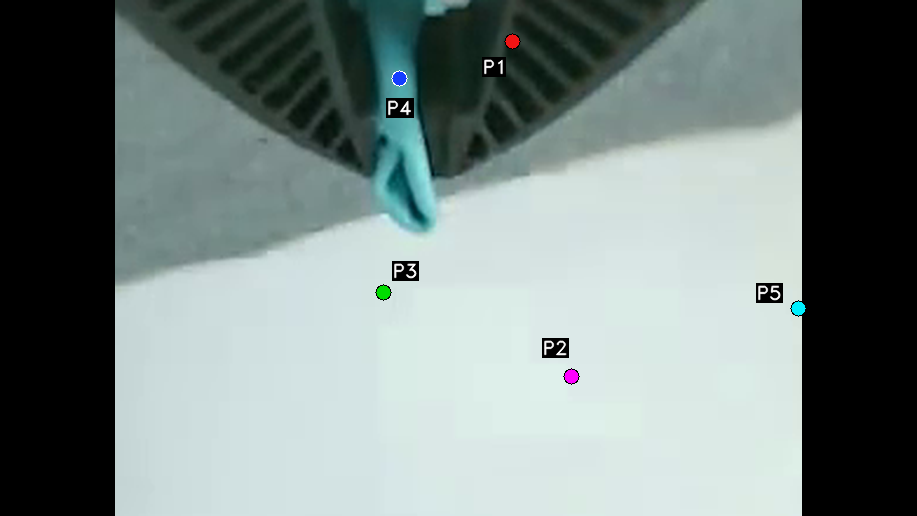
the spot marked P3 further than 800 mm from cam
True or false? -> False
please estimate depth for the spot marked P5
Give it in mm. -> About 578 mm
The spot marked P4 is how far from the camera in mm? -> About 126 mm
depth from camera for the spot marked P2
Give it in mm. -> About 527 mm
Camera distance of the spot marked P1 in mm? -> About 107 mm
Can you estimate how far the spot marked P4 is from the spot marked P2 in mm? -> About 414 mm
